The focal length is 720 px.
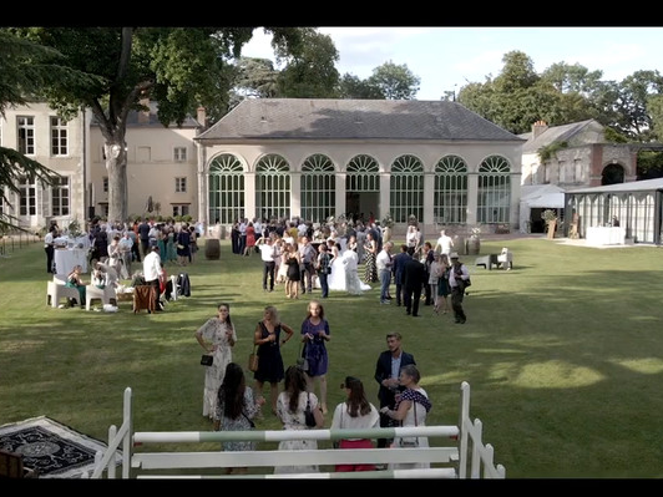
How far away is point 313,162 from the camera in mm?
39796

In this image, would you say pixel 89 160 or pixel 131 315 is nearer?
pixel 131 315

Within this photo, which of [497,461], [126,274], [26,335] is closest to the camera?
[497,461]

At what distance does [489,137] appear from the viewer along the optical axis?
4072cm

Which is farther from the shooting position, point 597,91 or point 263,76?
point 597,91

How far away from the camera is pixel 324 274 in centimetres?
1751

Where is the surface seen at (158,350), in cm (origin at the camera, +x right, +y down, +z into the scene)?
(-289, 171, 1181)

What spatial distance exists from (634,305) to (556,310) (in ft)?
6.99

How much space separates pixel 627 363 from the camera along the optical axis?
11.6 meters

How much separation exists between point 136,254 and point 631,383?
19.1m

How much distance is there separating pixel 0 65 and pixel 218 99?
79.1 feet

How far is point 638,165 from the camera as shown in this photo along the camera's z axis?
4908 cm

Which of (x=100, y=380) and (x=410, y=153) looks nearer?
(x=100, y=380)

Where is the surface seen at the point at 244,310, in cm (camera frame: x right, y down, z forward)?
(-189, 135, 1551)

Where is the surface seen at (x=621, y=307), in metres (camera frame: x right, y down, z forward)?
(6.48, 1.32, 16.73)

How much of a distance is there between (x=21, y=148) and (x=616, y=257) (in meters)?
31.8

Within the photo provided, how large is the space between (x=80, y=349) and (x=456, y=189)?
3200 centimetres

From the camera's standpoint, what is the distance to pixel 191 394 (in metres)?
9.44

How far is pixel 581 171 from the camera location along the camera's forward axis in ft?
158

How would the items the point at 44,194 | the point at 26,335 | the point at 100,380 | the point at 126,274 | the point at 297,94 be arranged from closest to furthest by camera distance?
the point at 100,380
the point at 26,335
the point at 126,274
the point at 44,194
the point at 297,94

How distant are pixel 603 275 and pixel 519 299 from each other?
6.17m

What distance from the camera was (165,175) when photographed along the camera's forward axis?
47438 mm

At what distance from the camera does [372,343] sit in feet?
41.2
